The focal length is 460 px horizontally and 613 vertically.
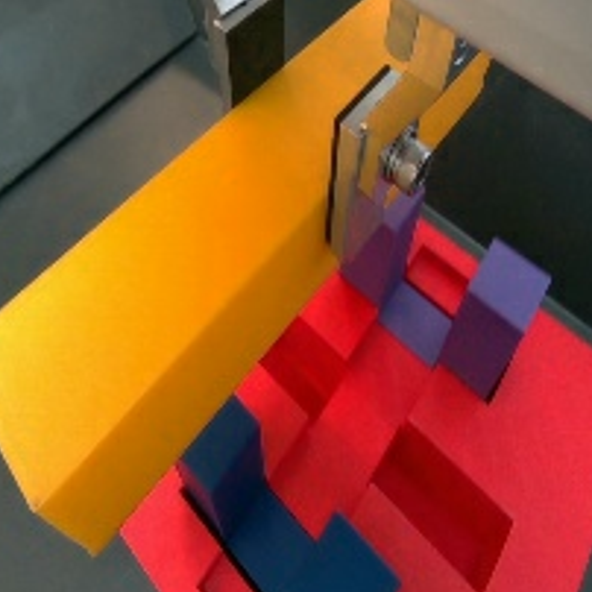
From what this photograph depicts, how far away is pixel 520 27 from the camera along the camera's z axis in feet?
0.197

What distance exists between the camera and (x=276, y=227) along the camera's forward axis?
11.8 centimetres

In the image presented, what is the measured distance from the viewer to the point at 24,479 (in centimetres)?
8.9

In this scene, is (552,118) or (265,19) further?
(552,118)

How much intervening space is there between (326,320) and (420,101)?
0.177 meters

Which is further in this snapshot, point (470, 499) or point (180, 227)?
point (470, 499)

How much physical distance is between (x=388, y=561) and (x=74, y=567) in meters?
0.182

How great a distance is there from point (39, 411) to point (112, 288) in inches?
1.03

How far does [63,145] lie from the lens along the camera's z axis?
41.5 centimetres

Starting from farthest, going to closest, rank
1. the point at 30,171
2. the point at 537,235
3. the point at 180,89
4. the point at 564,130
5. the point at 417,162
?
the point at 180,89
the point at 30,171
the point at 537,235
the point at 564,130
the point at 417,162

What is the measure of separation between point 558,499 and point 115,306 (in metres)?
0.230

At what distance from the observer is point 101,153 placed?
16.13 inches

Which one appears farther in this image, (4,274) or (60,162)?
(60,162)

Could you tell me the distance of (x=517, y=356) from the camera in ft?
0.887

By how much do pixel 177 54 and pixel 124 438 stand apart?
1.451 ft

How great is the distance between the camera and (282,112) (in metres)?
0.136

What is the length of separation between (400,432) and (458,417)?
0.033m

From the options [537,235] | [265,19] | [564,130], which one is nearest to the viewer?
[265,19]

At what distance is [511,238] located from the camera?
35.3 cm

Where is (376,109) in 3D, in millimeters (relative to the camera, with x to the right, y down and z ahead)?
(19, -33, 107)

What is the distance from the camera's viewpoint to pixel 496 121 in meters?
0.319

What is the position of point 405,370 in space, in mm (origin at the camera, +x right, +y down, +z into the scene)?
(65, 33, 277)

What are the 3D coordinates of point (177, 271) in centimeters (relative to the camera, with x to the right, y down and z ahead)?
(-2.9, -0.5, 11.1)
